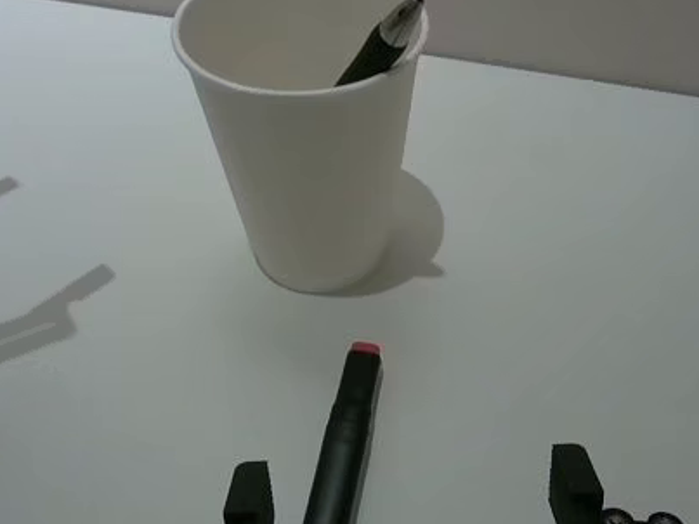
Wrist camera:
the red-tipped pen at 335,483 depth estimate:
23.1 centimeters
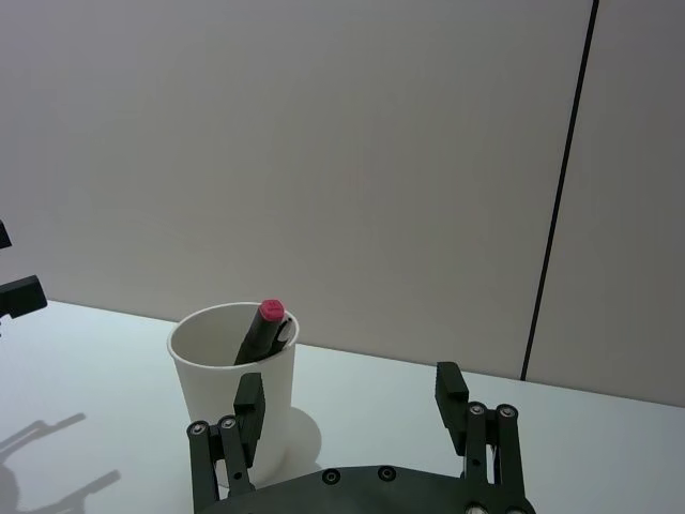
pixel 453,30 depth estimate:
32.1 centimeters
